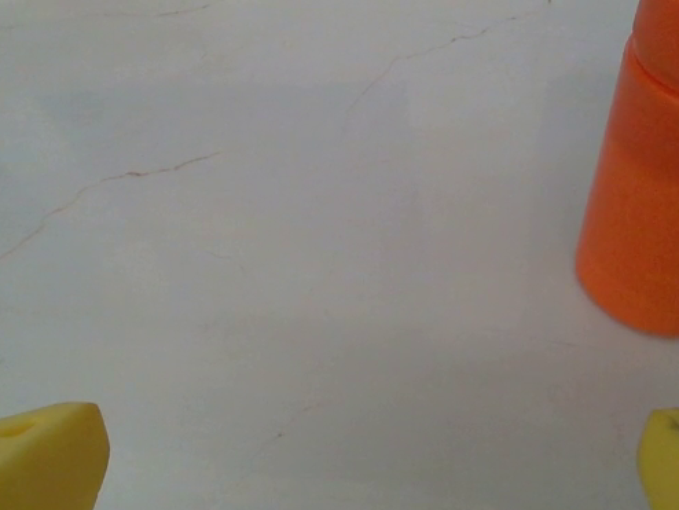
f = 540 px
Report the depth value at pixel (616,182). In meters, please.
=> 0.142 meters, roughly.
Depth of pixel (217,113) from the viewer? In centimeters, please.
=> Maybe 29.4 centimeters.
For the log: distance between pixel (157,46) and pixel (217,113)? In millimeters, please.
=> I'd say 101 millimeters.
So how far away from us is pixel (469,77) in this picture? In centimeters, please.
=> Pixel (469,77) sits about 27.3 centimeters away.
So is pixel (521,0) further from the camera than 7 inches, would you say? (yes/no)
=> yes
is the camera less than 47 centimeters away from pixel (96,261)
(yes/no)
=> yes
